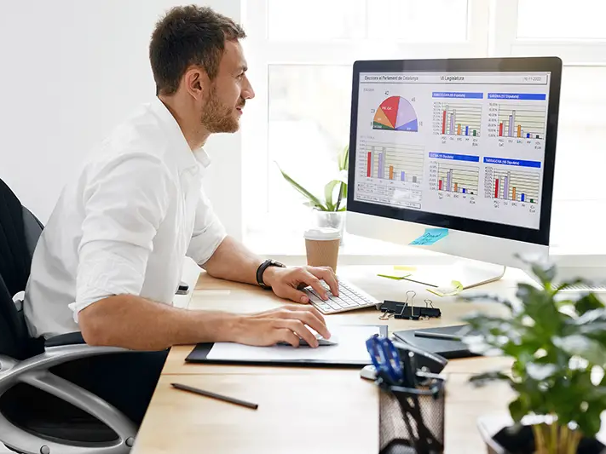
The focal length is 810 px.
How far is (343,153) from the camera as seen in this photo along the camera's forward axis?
2.44m

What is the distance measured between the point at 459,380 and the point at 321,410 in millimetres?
262

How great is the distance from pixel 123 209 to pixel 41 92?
102 centimetres

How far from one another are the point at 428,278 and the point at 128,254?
2.72 ft

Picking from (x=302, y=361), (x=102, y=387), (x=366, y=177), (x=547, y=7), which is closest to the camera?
(x=302, y=361)

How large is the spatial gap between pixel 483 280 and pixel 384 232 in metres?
0.27

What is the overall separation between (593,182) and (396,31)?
81 centimetres

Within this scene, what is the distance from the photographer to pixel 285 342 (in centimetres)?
145

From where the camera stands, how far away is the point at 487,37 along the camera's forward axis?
257 cm

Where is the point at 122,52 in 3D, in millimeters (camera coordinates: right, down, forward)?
(-529, -512, 2353)

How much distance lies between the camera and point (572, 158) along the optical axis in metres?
2.63

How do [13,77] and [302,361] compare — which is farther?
[13,77]

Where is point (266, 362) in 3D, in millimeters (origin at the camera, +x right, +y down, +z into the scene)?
(-62, 229, 1360)

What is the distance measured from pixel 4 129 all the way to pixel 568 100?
175 cm

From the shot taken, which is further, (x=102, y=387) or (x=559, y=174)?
(x=559, y=174)

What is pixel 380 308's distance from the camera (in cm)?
172

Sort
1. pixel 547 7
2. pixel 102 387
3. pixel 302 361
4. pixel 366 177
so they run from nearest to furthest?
pixel 302 361, pixel 102 387, pixel 366 177, pixel 547 7

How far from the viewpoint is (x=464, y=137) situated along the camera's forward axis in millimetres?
1824

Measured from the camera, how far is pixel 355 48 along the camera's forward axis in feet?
8.36

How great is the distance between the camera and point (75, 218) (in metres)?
1.74

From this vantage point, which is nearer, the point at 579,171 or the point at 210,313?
the point at 210,313

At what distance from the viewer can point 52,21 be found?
92.0 inches

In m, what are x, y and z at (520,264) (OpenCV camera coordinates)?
(0.47, 0.08, 1.76)
